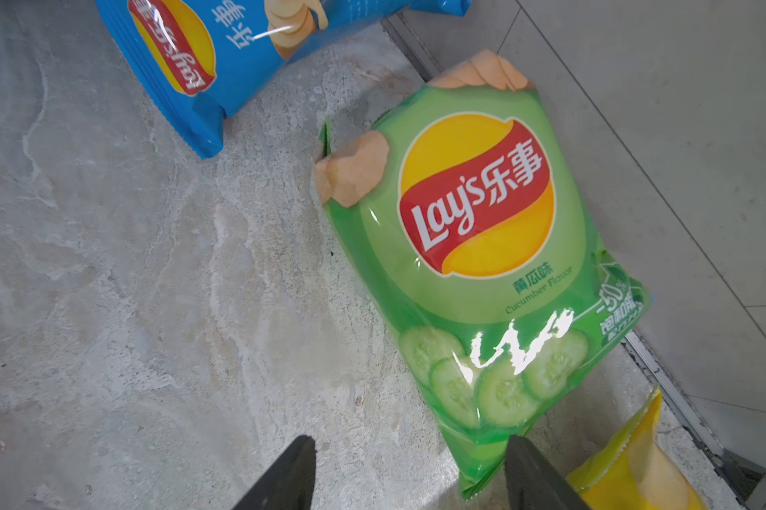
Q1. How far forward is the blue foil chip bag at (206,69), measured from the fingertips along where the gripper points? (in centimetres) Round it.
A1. 12

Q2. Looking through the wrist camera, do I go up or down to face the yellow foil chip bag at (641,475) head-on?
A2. down

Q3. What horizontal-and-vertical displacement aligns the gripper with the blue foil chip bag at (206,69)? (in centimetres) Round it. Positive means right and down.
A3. (-11, -11)

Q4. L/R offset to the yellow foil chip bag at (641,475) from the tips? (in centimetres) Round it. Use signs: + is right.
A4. +13

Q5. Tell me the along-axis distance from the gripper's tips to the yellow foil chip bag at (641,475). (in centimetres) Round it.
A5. 4

